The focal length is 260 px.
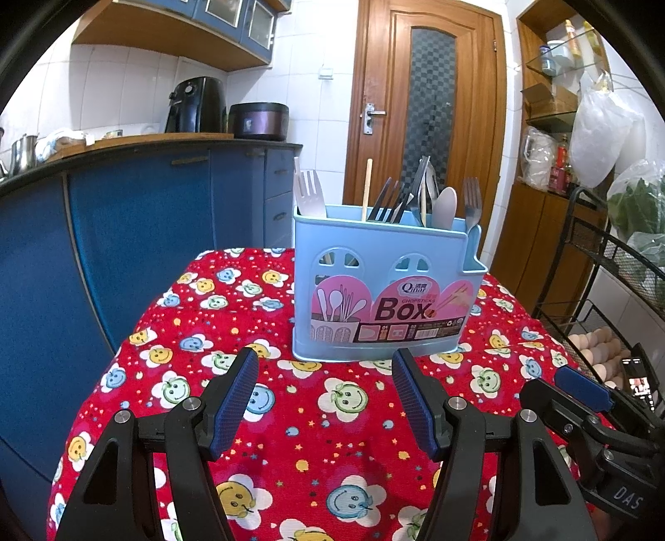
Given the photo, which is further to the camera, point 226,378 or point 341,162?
point 341,162

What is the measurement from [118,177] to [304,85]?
1.210 m

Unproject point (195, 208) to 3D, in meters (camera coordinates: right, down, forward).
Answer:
(-0.378, -0.219, 0.646)

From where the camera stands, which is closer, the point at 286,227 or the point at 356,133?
the point at 356,133

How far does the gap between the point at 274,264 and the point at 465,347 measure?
31.2 cm

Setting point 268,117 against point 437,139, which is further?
point 437,139

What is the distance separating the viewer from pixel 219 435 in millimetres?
63

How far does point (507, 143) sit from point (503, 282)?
0.783 meters

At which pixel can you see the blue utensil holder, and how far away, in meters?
[386,291], 0.206 meters

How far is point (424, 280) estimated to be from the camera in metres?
0.198

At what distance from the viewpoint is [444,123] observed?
1062 millimetres

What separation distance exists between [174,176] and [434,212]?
615 mm

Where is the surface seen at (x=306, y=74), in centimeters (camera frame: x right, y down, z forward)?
(-11.4, -117.7, 107.6)

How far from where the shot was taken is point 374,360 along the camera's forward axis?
24.5cm

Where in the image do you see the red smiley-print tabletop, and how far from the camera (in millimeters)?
(290, 416), 177 millimeters

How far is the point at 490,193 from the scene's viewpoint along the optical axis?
3.821ft

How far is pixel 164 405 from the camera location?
0.164 metres

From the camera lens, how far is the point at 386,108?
1.087m

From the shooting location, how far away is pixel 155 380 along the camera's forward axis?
184 mm
